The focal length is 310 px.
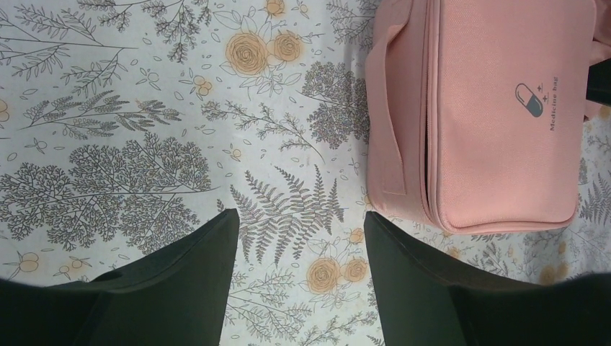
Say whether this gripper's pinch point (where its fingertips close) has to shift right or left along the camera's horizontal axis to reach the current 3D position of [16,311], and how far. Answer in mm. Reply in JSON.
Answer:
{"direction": "left", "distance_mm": 34}

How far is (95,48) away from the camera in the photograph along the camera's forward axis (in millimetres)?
242

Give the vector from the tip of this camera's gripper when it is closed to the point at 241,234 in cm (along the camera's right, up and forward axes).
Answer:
(-6.0, -3.7, 14.8)

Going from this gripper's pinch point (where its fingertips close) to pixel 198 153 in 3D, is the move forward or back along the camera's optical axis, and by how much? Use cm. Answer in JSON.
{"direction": "forward", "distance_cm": 12.8}

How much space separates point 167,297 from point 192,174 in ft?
0.71

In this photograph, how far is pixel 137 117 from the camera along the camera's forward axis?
256 mm

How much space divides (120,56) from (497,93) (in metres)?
0.32

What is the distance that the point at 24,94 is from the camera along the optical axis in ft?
0.74

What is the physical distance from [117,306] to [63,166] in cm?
24.5

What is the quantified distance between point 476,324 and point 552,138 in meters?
0.33

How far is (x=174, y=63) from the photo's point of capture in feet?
0.87

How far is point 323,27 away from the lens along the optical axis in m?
0.32

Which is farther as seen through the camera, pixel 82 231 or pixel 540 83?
pixel 540 83

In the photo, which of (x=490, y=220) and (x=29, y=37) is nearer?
(x=29, y=37)

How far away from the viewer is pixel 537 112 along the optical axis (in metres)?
0.29

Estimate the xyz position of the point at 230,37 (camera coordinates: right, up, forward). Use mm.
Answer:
(-69, 126, 281)

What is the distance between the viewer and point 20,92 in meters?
0.23

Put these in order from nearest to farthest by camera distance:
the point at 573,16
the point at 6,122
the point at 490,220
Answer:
1. the point at 6,122
2. the point at 490,220
3. the point at 573,16

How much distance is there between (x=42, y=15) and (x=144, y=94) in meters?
0.08

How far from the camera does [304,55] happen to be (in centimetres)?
30.9

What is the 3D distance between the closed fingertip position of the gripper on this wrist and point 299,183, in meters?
0.17

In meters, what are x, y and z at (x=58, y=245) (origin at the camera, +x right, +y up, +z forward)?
(-0.196, -0.054, 0.241)

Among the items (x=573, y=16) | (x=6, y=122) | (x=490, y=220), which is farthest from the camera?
(x=573, y=16)

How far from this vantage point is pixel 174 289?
0.08m

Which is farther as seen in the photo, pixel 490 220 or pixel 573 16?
pixel 573 16

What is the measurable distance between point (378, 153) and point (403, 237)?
22.2cm

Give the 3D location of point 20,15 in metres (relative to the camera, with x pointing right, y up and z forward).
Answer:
(-0.208, 0.117, 0.224)
